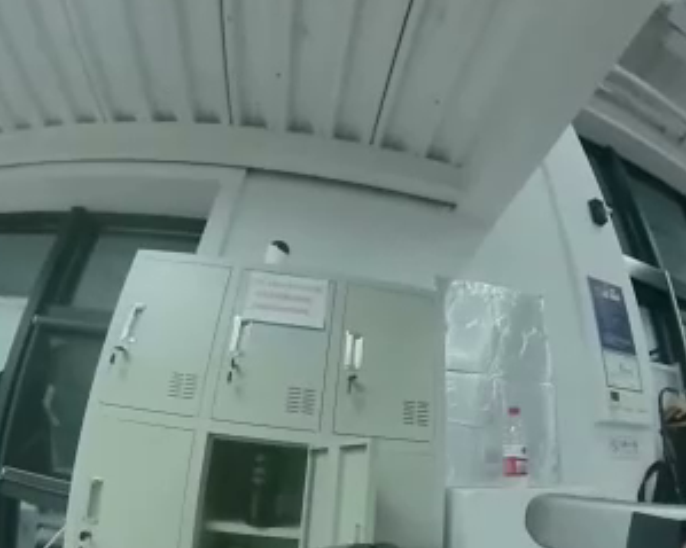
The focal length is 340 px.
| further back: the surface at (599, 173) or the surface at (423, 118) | surface at (599, 173) |
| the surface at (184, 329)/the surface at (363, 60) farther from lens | surface at (363, 60) |
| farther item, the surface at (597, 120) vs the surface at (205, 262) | surface at (597, 120) |
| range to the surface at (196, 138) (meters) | 1.90 |
